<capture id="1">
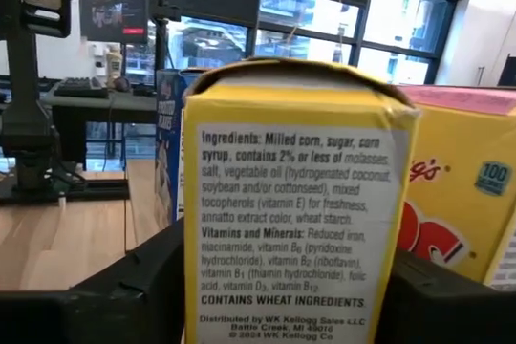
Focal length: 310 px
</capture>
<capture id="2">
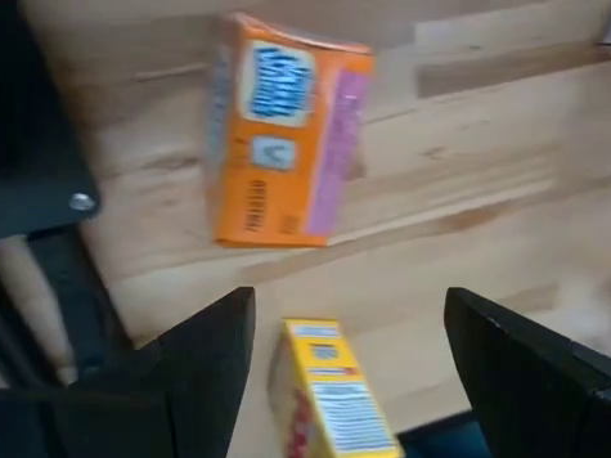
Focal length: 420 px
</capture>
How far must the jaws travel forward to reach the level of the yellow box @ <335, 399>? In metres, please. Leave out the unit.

0.104

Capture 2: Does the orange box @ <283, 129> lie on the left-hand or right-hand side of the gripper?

left

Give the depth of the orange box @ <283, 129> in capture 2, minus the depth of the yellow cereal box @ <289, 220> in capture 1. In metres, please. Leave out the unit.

0.065

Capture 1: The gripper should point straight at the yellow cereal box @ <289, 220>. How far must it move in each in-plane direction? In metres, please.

0.001 right / 0.025 up

